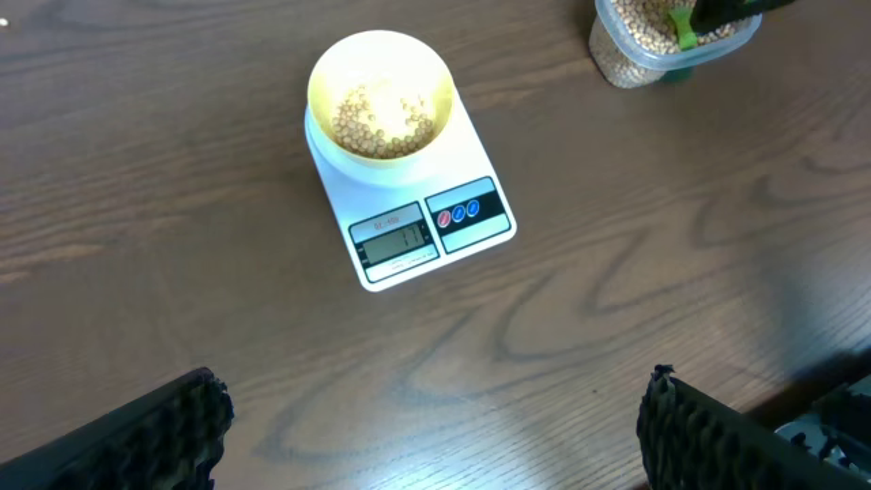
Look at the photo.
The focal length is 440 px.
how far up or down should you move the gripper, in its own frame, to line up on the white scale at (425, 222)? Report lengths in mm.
down: 85

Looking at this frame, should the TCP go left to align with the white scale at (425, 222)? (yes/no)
Yes.

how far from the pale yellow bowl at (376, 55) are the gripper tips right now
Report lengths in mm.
351

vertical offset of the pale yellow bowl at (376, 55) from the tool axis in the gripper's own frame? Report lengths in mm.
up: 52

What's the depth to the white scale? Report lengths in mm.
399

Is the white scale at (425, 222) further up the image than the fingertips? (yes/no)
Yes.

